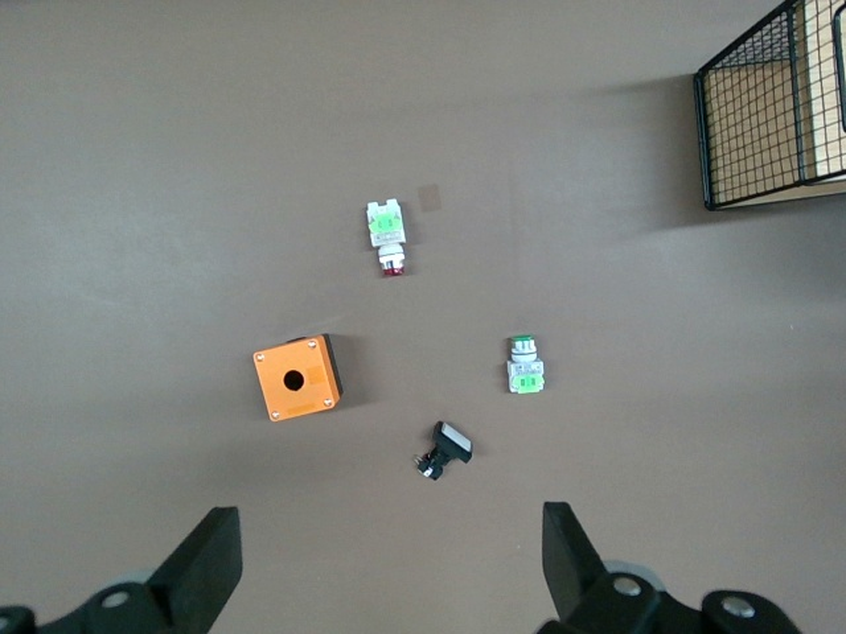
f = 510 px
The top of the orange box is 2.3 inches above the tabletop.
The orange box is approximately 3.2 inches in width.
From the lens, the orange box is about 21.7 inches away.
